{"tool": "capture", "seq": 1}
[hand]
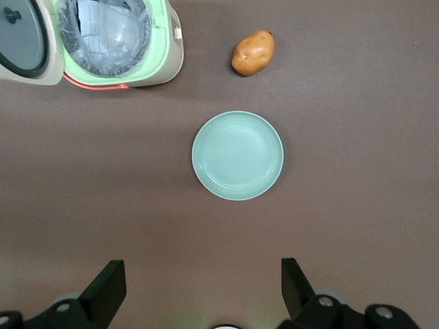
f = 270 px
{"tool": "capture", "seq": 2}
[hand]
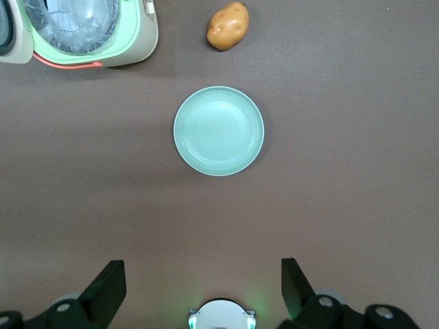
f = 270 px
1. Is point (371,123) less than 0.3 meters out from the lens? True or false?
False
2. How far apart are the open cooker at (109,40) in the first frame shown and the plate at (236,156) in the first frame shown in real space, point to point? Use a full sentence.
From the open cooker at (109,40) in the first frame shown to the plate at (236,156) in the first frame shown it is 0.328 meters.
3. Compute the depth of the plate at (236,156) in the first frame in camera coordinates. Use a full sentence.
The plate at (236,156) in the first frame sits 0.591 meters from the camera.
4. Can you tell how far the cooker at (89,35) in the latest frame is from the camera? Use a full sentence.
From the lens, the cooker at (89,35) in the latest frame is about 0.393 meters away.
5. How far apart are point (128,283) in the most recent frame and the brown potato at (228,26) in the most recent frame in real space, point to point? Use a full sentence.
The real-world distance between point (128,283) in the most recent frame and the brown potato at (228,26) in the most recent frame is approximately 0.688 meters.
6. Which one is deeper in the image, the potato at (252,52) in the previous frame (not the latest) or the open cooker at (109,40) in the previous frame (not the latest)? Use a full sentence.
Between the open cooker at (109,40) in the previous frame (not the latest) and the potato at (252,52) in the previous frame (not the latest), the more distant from the lens is the potato.
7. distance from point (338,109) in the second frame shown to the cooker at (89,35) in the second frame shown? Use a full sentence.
Measured point to point, point (338,109) in the second frame shown and the cooker at (89,35) in the second frame shown are 0.498 meters apart.
